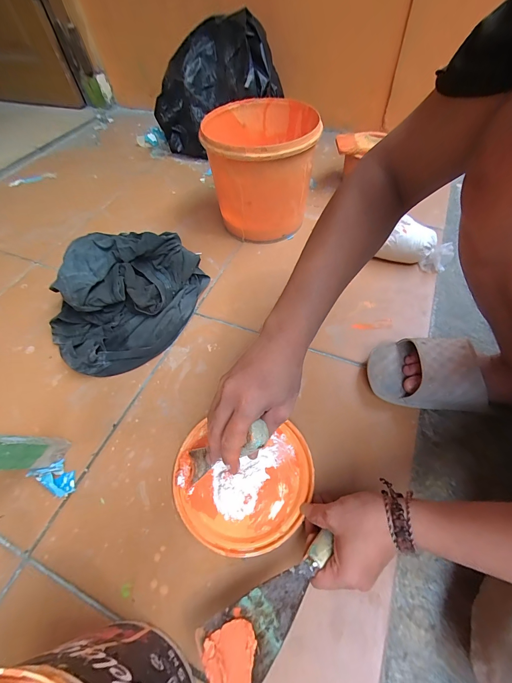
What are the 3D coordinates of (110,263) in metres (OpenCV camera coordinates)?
(-0.262, -0.140, 0.544)

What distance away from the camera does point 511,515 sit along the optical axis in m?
0.241

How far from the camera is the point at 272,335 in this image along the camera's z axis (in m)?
0.297

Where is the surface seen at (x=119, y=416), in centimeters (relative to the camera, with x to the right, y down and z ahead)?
(-20.6, 11.3, 45.6)

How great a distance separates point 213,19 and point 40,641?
4.178 ft

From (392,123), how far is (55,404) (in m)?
1.184

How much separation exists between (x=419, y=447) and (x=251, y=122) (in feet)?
2.295

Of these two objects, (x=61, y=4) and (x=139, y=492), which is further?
(x=61, y=4)

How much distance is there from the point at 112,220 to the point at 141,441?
57.4cm

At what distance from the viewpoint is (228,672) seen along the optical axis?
0.247 metres

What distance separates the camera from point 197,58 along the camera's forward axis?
0.842 m

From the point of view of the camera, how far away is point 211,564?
1.137 ft

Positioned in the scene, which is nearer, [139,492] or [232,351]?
[139,492]

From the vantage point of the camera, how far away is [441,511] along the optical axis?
26.5 centimetres

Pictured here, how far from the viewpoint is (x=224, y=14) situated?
799 millimetres

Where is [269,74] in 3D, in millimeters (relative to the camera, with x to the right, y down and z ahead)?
(36, -733, 832)

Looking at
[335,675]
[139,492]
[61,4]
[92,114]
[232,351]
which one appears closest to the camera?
[335,675]

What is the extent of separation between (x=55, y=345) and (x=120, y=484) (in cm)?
28.5

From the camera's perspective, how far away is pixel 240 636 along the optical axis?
0.264m

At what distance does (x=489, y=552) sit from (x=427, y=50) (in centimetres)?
129.1

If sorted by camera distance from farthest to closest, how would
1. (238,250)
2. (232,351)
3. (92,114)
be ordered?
(92,114)
(238,250)
(232,351)

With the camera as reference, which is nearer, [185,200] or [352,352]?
[352,352]

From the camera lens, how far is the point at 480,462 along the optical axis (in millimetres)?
416
